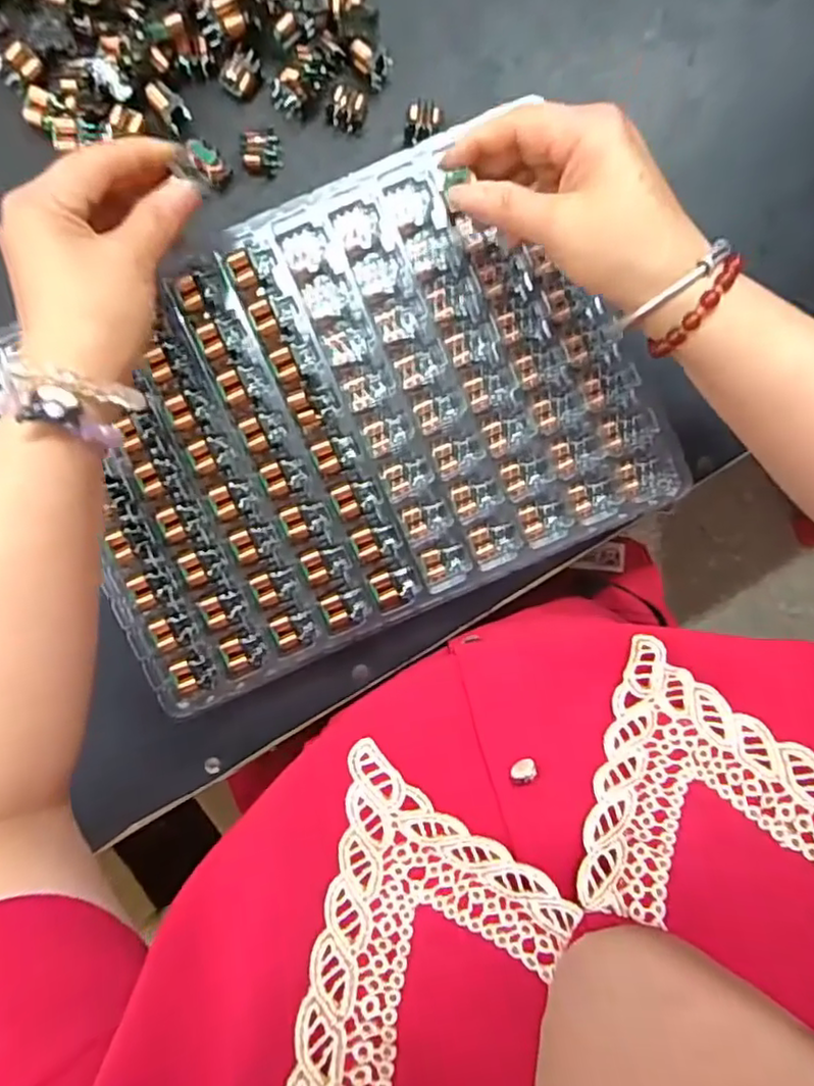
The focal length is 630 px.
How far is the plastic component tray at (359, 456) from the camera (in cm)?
36.0
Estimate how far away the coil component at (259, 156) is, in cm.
35.9
